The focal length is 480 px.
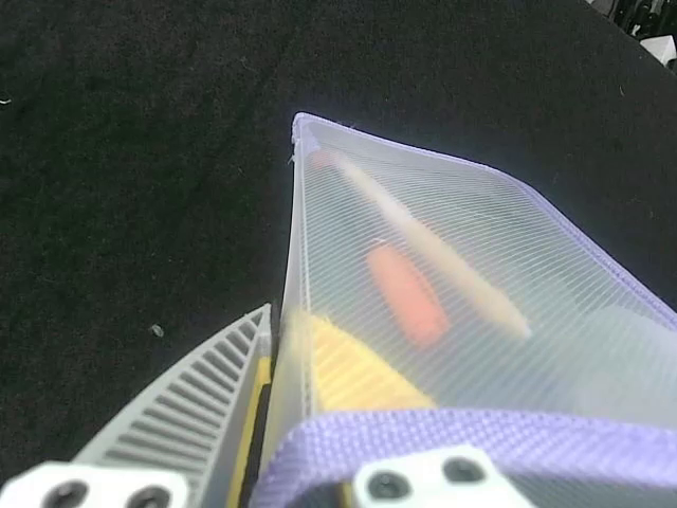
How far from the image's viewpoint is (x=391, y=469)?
0.231 feet

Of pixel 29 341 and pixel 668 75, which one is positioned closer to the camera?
pixel 29 341

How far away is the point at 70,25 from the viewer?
0.763 ft

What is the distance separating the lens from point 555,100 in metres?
0.314

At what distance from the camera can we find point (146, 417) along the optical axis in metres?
0.088

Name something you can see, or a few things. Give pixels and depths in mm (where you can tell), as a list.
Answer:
- pouch (444, 275)
- cream stick (434, 254): 249 mm

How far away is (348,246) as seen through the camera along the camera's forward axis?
0.760 feet

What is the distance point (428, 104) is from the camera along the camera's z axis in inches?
11.21

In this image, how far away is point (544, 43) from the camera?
1.034 feet

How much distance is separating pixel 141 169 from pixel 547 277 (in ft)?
0.723

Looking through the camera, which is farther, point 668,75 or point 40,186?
point 668,75

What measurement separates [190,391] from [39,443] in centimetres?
16.7

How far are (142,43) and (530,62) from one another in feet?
0.767

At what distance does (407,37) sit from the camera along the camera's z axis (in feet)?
0.928

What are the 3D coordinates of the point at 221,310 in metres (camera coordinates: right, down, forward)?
(-0.052, 0.031, 0.237)

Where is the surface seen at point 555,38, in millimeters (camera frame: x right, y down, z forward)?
(151, -138, 319)

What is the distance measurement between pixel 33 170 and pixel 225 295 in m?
0.105

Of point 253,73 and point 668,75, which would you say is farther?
point 668,75
